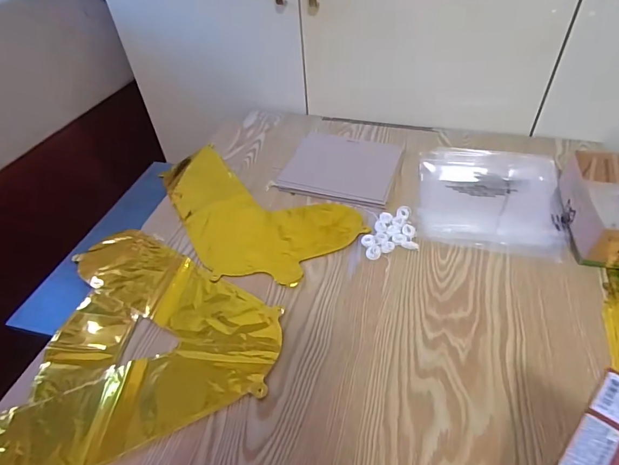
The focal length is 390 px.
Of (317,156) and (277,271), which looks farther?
(317,156)

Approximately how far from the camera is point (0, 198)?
933mm

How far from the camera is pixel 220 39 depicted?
3.772 feet

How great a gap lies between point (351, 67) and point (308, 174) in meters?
0.245

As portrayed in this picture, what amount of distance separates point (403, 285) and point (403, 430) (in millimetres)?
191

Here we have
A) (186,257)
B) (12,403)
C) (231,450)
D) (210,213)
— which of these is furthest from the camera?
(210,213)

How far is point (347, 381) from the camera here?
448mm

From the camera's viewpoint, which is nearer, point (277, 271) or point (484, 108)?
point (277, 271)

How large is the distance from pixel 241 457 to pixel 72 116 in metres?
1.072

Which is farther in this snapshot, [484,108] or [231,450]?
[484,108]

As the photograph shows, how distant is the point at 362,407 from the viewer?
426mm

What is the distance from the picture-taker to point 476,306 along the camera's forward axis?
51.1 cm

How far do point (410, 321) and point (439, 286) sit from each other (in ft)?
0.241

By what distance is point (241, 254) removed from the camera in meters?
0.595

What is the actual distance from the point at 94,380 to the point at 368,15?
72.3cm

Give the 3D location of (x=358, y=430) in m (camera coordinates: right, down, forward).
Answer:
(0.051, 0.205, 0.408)

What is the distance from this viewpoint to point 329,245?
59.9cm

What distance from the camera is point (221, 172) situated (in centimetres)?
74.9

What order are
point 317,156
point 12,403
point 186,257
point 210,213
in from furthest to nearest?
1. point 317,156
2. point 210,213
3. point 186,257
4. point 12,403

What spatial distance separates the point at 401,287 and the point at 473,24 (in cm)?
49.2

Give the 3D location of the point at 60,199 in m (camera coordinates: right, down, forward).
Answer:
(-0.690, -0.092, 1.092)

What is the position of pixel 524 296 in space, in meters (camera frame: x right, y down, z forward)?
(0.284, 0.084, 0.520)

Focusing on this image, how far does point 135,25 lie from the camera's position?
100.4 centimetres
